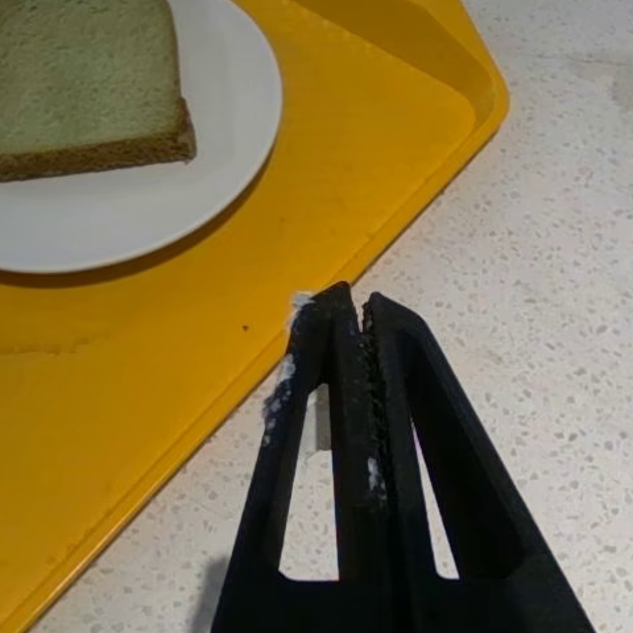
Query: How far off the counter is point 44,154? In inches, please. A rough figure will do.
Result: 1 inch
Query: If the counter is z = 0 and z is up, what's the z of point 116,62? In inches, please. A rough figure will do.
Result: 1 inch
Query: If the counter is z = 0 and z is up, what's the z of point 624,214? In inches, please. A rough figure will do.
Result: 0 inches
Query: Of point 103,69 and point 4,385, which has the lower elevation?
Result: point 4,385
